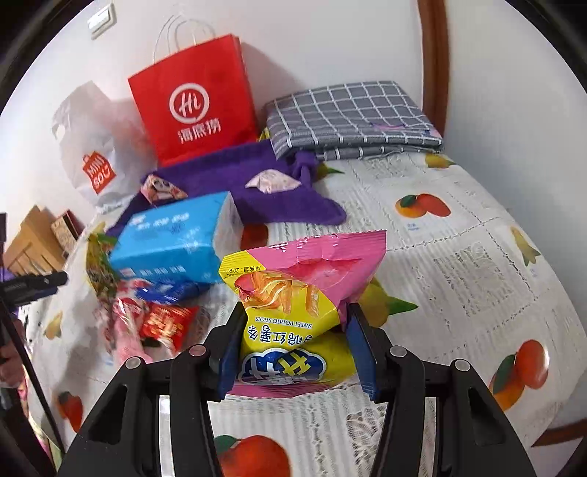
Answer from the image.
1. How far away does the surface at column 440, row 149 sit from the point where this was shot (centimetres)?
Approximately 36.3 cm
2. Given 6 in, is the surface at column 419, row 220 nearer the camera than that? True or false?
False
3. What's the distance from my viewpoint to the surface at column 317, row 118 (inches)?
Approximately 15.3 in
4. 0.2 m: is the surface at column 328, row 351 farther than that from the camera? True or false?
False
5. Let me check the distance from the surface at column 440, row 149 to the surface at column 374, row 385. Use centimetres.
Approximately 47.5 cm
